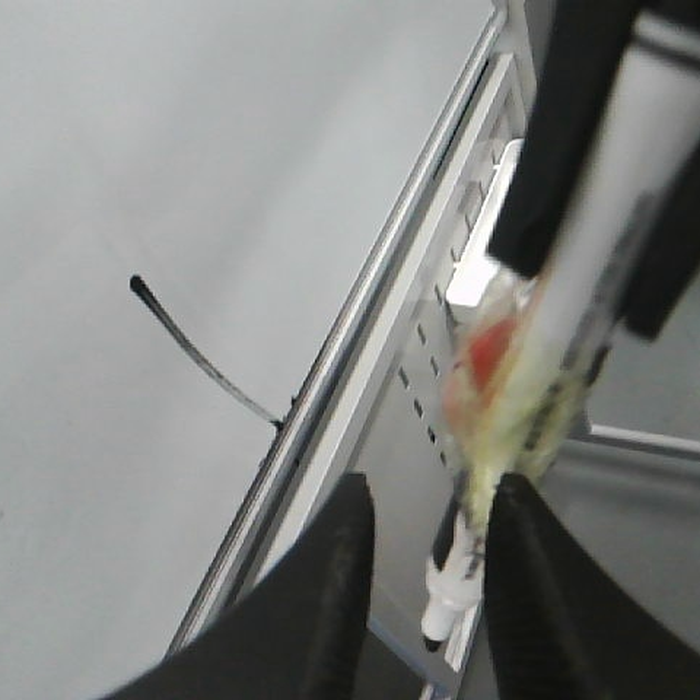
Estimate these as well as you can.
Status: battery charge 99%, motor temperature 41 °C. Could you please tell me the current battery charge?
99%.

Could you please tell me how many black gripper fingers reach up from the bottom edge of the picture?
There are two black gripper fingers.

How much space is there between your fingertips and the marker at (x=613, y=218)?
2.2 inches.

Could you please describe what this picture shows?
A blurry white, pen-like object with red and yellow markings is seen close up beside a metal rail and a pale grey surface, with black gripper parts at the edges.

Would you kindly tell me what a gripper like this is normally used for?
Grasping and holding objects.

